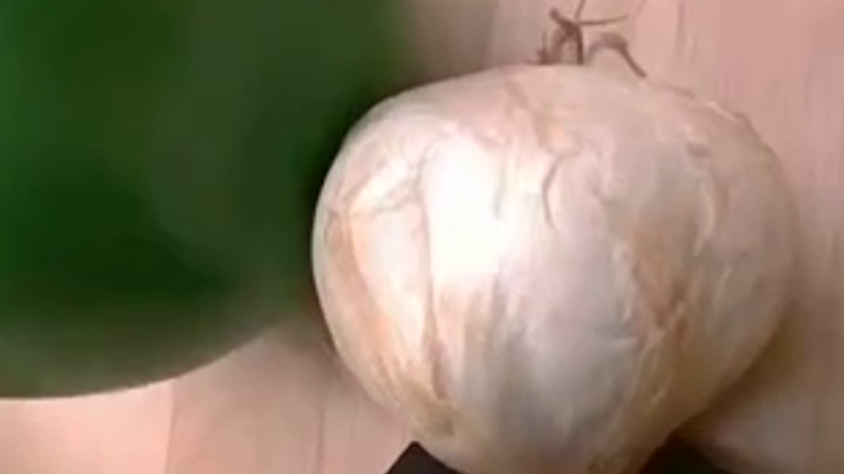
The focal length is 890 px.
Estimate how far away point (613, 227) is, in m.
0.075
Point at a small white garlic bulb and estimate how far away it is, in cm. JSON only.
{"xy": [551, 287], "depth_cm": 7.4}
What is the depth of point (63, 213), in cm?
7.0
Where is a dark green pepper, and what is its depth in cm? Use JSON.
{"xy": [23, 96], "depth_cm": 6.5}
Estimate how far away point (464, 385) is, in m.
0.077
